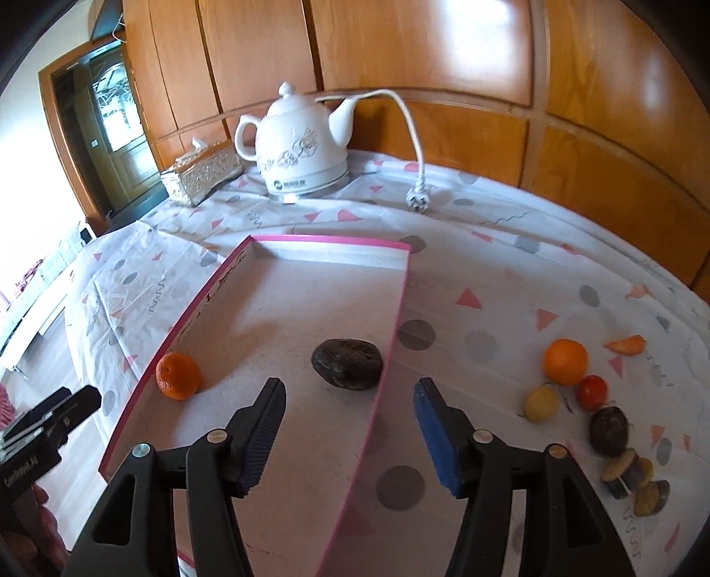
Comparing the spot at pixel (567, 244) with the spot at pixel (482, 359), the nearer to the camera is the spot at pixel (482, 359).
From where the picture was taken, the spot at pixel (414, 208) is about 34.5 centimeters away.
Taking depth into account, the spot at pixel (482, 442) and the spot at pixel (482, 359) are 14.2 centimeters apart.
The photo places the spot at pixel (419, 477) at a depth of 14.4 centimeters.
